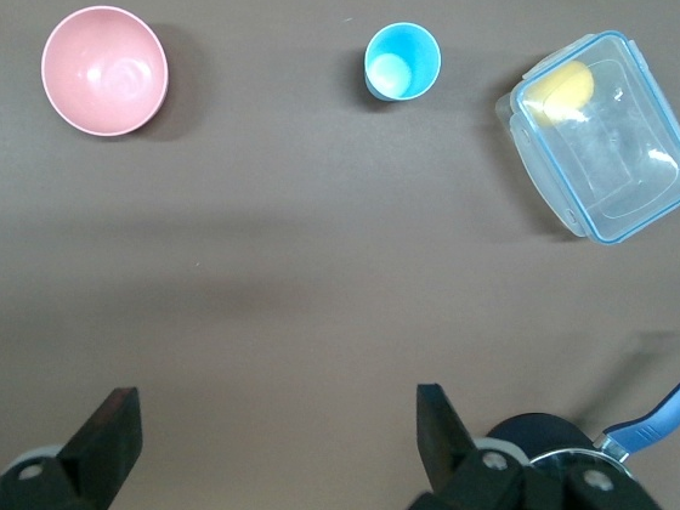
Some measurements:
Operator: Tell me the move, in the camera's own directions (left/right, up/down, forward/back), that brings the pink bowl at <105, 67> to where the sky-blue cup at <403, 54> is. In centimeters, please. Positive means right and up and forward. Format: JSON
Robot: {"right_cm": 34.5, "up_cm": 1.2, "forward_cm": -0.9}
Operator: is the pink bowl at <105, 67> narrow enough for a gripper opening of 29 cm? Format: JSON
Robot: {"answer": true}
